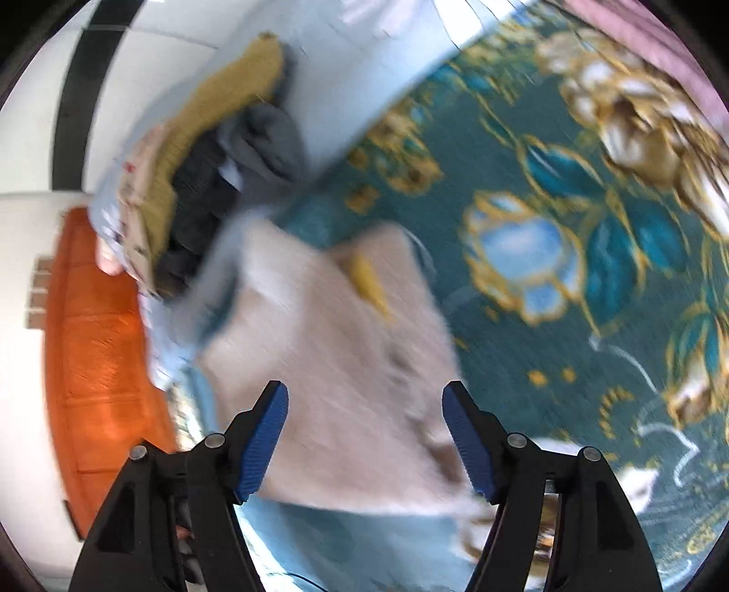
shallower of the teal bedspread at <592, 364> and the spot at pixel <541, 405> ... The teal bedspread at <592, 364>.
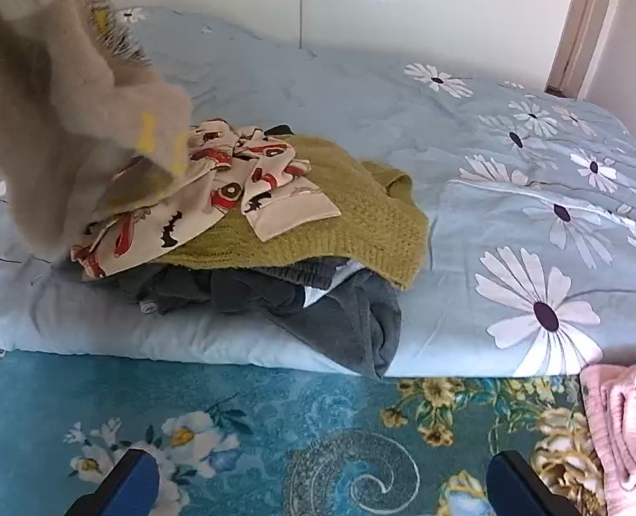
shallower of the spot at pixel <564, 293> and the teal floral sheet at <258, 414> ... The teal floral sheet at <258, 414>.
